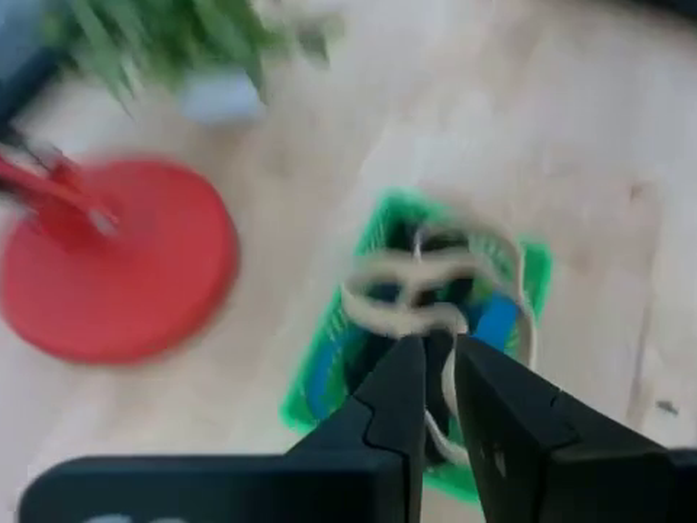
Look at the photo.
### Point [41, 60] vs point [619, 273]: how much deeper into the scene is the first (cm)?
by 5.8 centimeters

### what is distance between point [298, 234] and point [619, 273]
I need it in cm.
Approximately 23.7 centimeters.

### Tell me the distance between point [41, 60] and point [347, 366]. I need it in cm.
Roughly 34.1 centimeters in a straight line.

### From where this photo was taken, how far away is point [347, 366] (cm)?
Depth: 27.5 centimeters.

### How much is the distance from point [228, 193] to point [384, 119] (cm)?
It comes to 13.8 centimeters.

### What's the range from the camera to point [228, 193] (cm)?
It's roughly 35.9 centimeters from the lens.

